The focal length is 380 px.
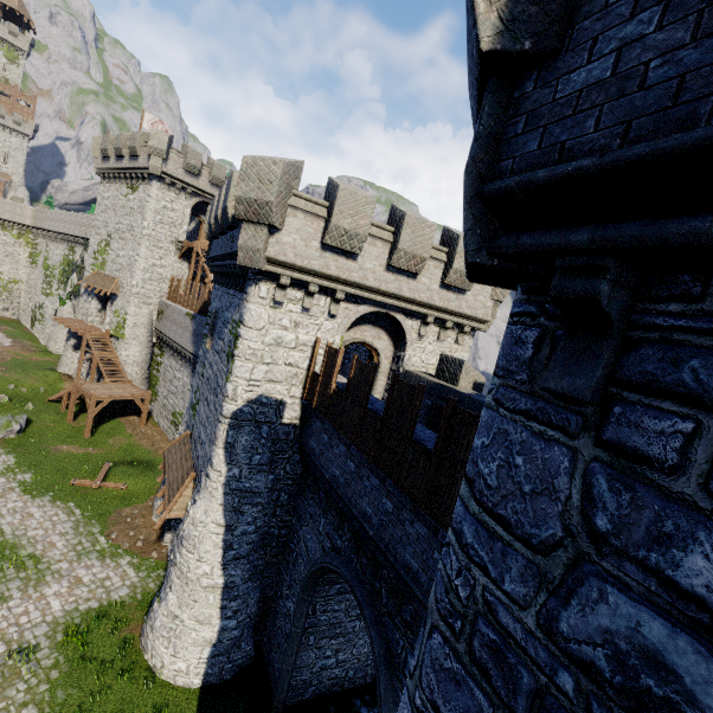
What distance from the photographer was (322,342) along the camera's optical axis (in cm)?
1342

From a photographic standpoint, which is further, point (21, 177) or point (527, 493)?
point (21, 177)

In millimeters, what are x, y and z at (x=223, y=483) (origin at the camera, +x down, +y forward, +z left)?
(4266, 12784, 4498)

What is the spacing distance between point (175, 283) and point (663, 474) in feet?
124

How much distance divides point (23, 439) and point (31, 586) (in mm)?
13994

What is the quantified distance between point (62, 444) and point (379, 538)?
2616 cm

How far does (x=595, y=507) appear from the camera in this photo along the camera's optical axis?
7.62 ft

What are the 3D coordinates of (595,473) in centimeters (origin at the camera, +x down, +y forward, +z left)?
(70, 235, -145)

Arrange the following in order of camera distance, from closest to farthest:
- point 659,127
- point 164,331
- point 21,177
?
point 659,127 → point 164,331 → point 21,177

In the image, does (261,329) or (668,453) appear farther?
(261,329)

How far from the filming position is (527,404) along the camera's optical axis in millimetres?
2815

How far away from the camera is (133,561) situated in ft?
56.7

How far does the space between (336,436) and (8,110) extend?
4007 inches

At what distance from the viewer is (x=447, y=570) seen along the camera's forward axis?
130 inches

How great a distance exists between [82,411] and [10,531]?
14901mm

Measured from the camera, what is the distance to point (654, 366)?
2.17m

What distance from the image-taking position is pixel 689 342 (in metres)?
2.04

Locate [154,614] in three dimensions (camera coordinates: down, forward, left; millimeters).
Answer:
(9030, 13401, 7109)

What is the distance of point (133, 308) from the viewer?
31.8m

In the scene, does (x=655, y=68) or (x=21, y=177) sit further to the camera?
(x=21, y=177)

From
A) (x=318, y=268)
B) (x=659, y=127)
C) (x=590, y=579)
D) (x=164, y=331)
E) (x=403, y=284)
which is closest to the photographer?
(x=659, y=127)

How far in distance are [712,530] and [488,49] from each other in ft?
10.2

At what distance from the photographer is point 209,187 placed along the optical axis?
33.9 m
